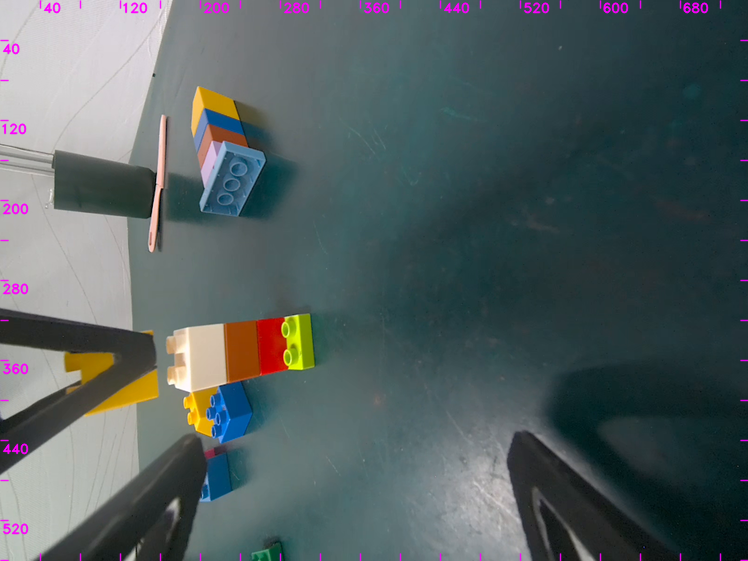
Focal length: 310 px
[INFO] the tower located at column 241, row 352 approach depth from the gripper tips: 3.3 inches
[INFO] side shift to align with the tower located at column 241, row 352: left by 2.5 inches
